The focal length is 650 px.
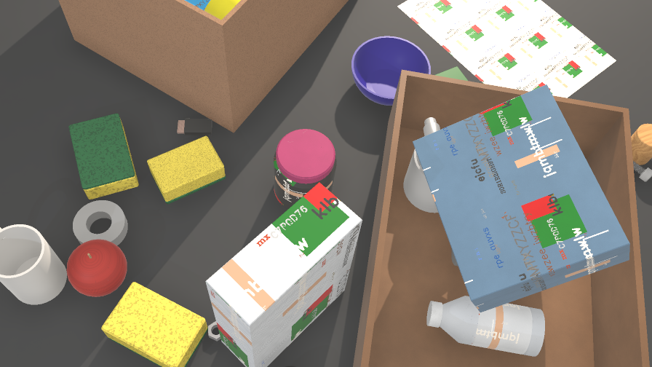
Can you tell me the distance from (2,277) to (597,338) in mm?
701

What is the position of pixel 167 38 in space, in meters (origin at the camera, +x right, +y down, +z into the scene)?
(-0.204, -0.186, 0.838)

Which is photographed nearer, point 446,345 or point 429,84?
point 446,345

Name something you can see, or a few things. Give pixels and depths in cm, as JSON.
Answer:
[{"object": "bottle", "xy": [490, 325], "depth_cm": 75.9}, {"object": "sponge", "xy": [155, 327], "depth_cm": 75.2}]

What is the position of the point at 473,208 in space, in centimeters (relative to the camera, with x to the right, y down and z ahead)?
(16.4, 2.8, 72.4)

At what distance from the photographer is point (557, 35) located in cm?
106.9

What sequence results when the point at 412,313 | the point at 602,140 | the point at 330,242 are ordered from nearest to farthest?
the point at 330,242, the point at 412,313, the point at 602,140

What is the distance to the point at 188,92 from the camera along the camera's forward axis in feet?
3.009

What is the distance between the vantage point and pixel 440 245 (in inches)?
34.11

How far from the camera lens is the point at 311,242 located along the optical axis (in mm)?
636

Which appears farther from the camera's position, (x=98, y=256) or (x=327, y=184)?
(x=327, y=184)

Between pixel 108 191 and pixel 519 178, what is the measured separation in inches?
20.66

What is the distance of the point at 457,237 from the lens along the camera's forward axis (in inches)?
28.28

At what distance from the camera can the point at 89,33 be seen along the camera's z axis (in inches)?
37.50

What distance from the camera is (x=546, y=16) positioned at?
1.088 metres

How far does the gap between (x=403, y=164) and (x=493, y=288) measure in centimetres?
28.7

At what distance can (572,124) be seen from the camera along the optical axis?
88.5cm

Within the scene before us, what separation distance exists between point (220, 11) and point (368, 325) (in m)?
0.513
